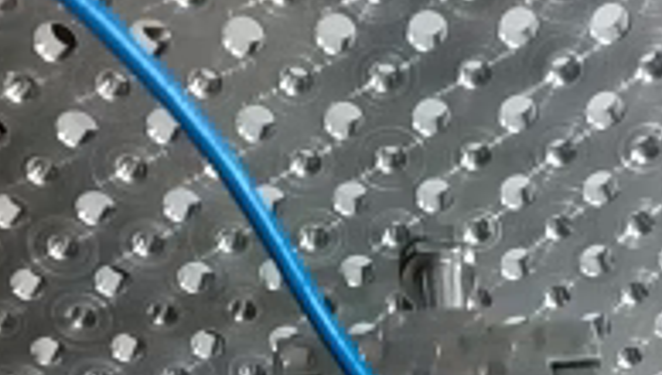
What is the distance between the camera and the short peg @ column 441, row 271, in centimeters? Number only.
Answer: 24.5
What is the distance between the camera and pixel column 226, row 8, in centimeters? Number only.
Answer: 22.9
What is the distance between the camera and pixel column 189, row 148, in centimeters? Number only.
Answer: 24.3
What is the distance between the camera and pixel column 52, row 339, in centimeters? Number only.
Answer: 26.9
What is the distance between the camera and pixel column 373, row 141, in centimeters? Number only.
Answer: 23.9
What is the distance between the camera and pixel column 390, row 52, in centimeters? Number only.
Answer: 23.0
